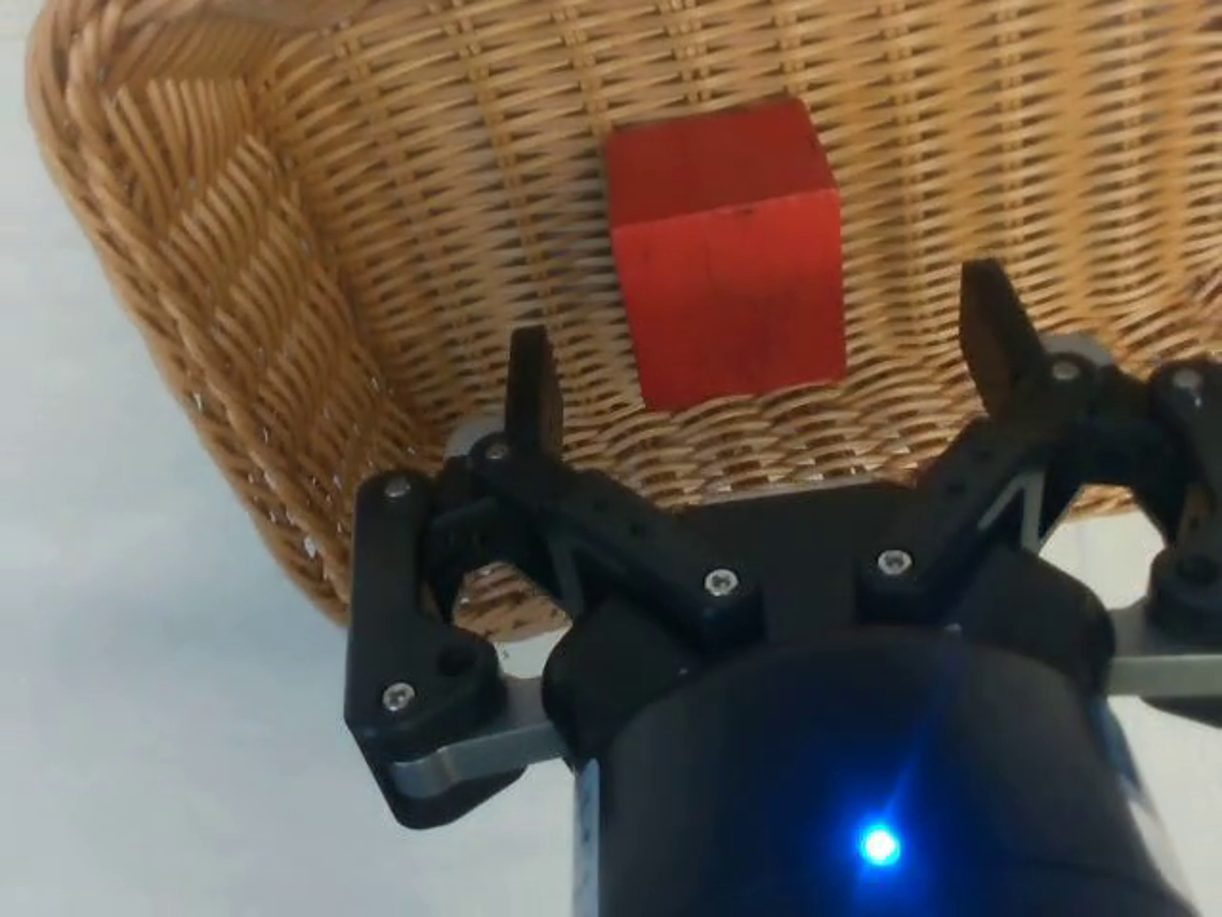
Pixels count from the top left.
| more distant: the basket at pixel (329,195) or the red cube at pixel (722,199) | basket |
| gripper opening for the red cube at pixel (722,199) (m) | 0.05 |
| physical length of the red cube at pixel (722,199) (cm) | 7 |
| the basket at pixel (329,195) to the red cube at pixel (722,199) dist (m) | 0.11 |
